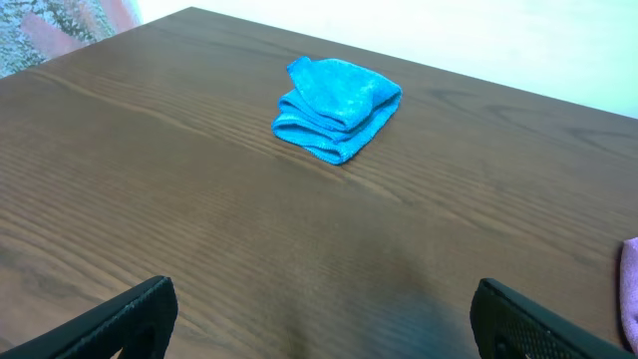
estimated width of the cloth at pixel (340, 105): 114 millimeters.
